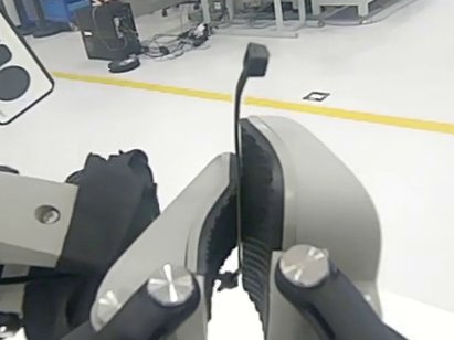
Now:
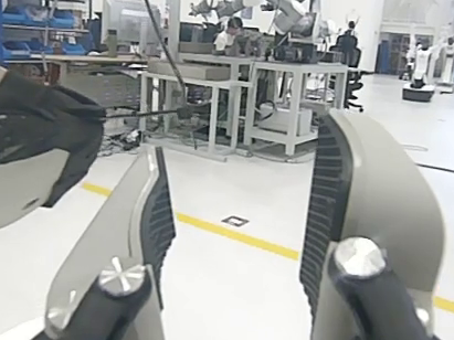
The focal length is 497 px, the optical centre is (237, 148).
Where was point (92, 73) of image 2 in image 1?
out of view
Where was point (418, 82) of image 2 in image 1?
out of view
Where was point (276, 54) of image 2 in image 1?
out of view
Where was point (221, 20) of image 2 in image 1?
out of view
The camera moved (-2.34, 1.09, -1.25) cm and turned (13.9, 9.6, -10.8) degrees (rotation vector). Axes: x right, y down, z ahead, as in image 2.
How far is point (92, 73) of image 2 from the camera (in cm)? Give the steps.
Match in image 1: out of view, so can't triangulate
Estimated depth ≈ 447.4 cm
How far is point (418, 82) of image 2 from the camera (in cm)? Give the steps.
Match in image 1: out of view, so can't triangulate
Estimated depth ≈ 696.5 cm
